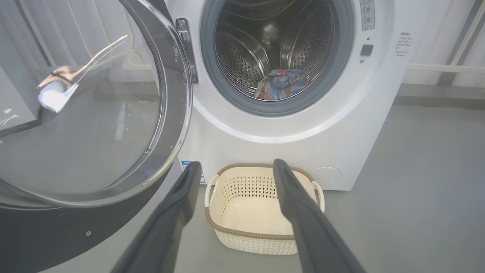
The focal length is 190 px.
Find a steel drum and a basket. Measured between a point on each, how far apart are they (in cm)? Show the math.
Steel drum: pixel (242, 49), depth ≈ 68.4 cm
Basket: pixel (246, 185), depth ≈ 59.2 cm
Gap across the image ≈ 47.7 cm
Depth gap = 68.4 - 59.2 = 9.2 cm
Total distance = √(gap across the image² + depth gap²) = √(47.7² + 9.2²) = 48.6 cm
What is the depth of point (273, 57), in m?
0.718
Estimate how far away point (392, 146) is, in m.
0.819
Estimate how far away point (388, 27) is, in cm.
34.2
